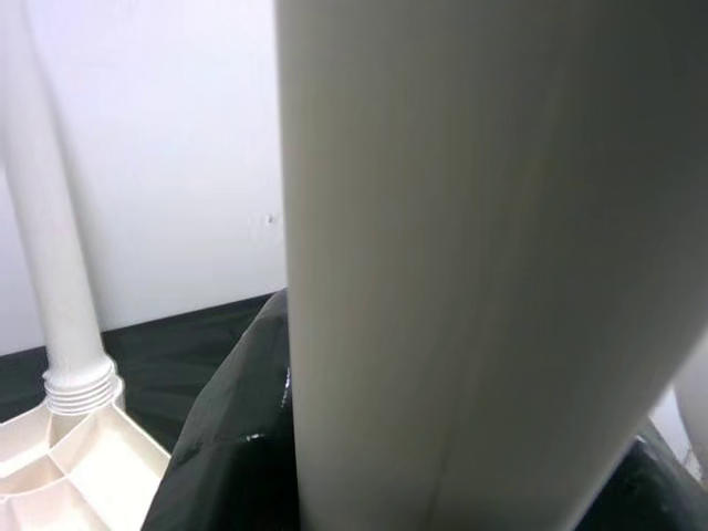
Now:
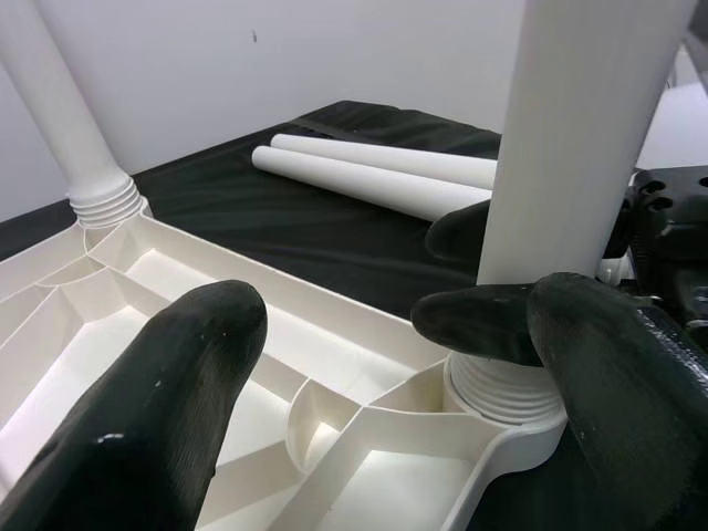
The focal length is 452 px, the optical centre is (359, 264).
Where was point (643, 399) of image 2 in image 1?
on the gripper
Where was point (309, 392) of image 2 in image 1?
out of view
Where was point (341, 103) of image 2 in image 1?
hidden
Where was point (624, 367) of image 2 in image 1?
on the gripper
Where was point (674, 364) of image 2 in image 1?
on the gripper
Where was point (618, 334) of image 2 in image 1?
on the gripper
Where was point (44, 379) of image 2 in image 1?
out of view
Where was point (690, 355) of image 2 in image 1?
on the gripper
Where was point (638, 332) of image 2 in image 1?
on the gripper
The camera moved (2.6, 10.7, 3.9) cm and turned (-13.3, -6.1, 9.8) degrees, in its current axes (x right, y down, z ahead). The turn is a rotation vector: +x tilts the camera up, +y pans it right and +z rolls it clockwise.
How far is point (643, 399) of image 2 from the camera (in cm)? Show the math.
Same point in image 1: it moves with the camera, so can't triangulate
Depth by eye ≈ 6.3 cm
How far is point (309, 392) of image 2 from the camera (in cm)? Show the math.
Same point in image 1: out of view, so can't triangulate
Depth by eye ≈ 19.9 cm
